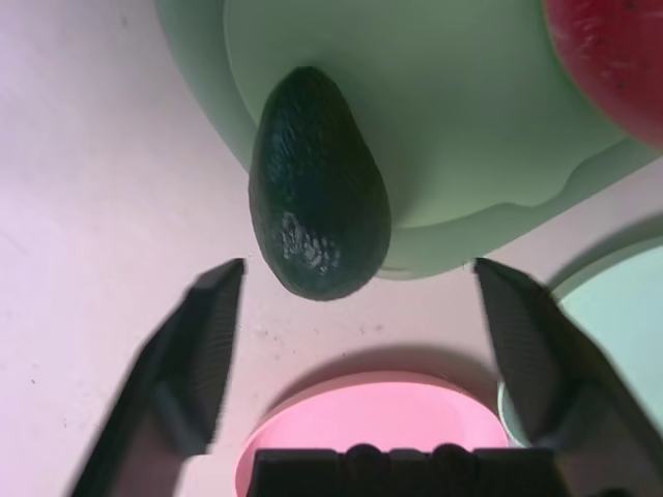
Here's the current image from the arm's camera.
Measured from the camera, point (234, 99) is 17.7 cm away.
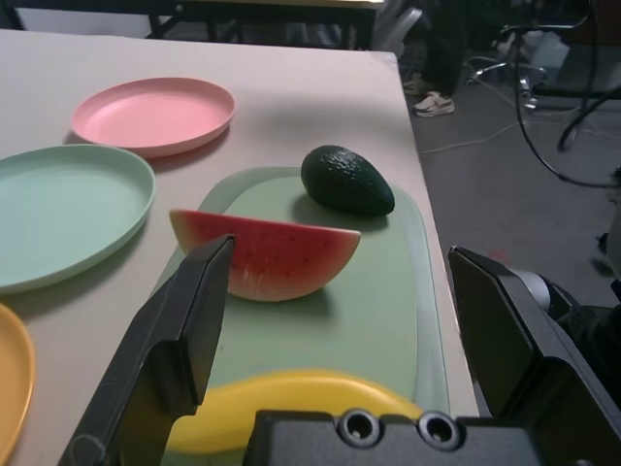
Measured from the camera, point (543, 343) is 8.0 cm away.
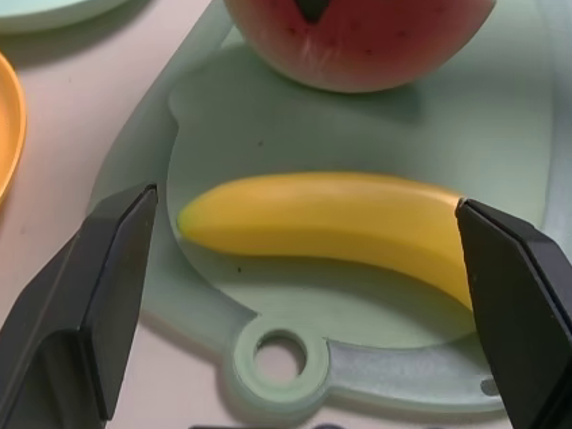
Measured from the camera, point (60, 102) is 27.0 cm away.
